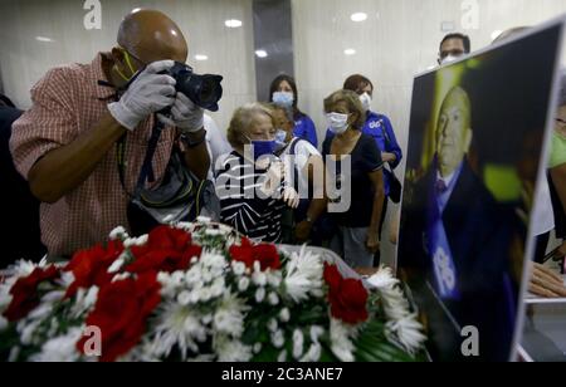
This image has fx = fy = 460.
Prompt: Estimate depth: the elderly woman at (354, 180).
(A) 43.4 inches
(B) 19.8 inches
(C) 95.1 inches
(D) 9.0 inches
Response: C

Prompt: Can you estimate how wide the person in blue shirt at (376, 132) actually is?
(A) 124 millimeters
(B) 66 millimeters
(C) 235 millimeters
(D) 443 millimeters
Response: D

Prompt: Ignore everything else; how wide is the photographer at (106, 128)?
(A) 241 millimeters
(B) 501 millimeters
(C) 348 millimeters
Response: B

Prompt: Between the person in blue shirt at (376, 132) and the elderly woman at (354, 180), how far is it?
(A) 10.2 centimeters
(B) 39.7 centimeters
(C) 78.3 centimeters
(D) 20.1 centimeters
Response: C

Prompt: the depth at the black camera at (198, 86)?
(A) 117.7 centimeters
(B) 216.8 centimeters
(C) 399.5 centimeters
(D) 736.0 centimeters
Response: A

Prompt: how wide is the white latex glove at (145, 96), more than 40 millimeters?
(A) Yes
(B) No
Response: A

